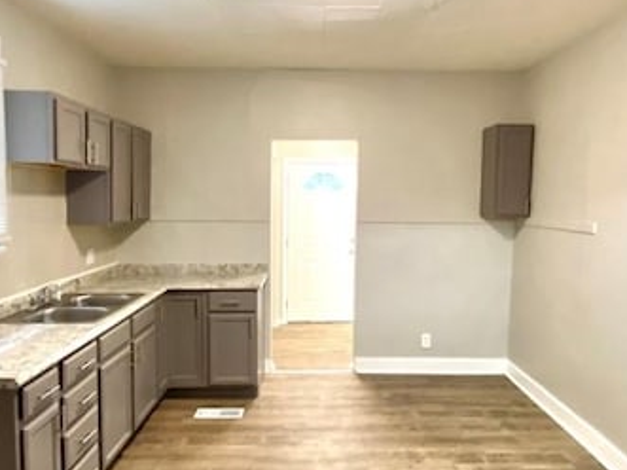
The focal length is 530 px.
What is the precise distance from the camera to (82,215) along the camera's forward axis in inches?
149

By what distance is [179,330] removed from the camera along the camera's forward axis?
4.18 m

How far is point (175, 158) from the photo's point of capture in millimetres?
4767

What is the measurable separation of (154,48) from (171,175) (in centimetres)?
117

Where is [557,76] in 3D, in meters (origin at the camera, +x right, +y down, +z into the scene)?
(1.87, -1.21, 4.01)

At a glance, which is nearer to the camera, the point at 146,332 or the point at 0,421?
the point at 0,421

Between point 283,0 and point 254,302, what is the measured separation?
7.42ft

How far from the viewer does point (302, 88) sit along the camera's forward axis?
186 inches

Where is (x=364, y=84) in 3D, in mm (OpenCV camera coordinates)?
(460, -1354, 4737)

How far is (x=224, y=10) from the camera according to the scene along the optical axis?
3152 mm

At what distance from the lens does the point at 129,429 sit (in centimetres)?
330

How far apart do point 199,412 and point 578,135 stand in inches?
134

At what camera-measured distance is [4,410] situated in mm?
2052

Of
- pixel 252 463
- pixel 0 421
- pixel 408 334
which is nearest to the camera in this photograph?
pixel 0 421

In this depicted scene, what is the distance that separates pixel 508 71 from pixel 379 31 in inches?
68.2

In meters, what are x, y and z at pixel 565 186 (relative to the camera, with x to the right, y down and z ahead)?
(1.85, -0.36, 3.87)

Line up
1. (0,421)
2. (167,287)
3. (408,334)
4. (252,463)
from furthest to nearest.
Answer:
(408,334), (167,287), (252,463), (0,421)

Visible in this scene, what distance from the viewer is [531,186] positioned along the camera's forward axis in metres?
4.47

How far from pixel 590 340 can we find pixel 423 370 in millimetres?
1732

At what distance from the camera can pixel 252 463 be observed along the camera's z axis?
10.6 feet

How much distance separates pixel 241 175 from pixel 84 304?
182 cm

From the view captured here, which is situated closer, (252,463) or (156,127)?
(252,463)

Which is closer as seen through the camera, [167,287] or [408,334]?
[167,287]
